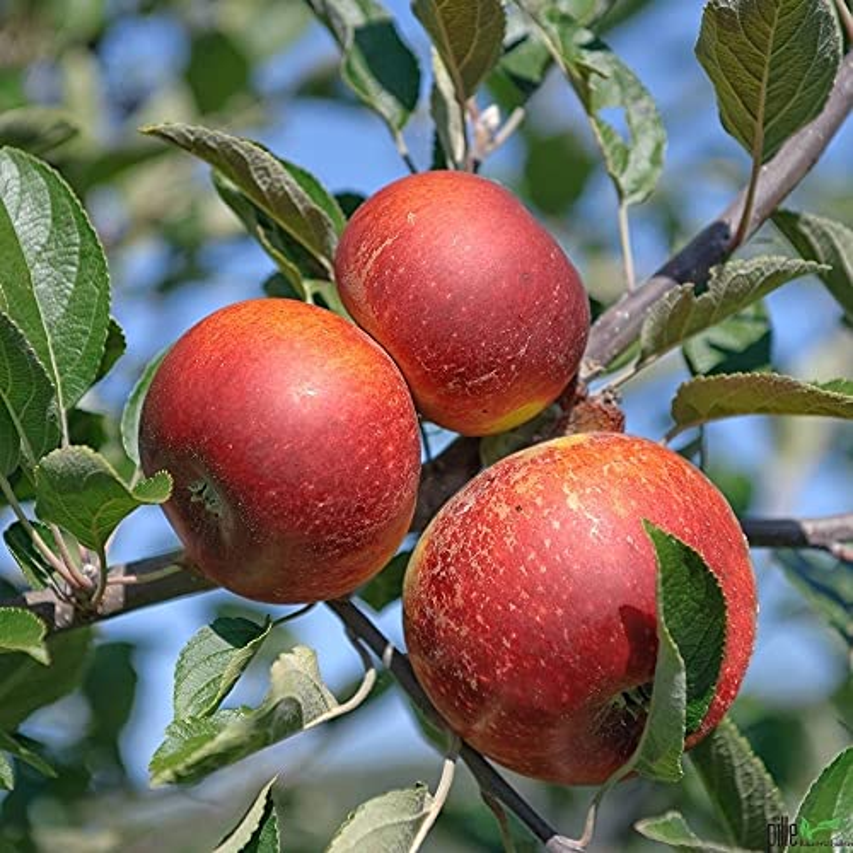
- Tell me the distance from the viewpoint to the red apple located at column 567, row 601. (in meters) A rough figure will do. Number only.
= 0.47
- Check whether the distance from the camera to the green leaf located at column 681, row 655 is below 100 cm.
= Yes
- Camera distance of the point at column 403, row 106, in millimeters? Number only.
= 636
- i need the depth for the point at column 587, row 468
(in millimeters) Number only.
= 488
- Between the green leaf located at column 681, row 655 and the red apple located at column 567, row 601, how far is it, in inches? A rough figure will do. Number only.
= 1
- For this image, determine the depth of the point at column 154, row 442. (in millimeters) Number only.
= 492
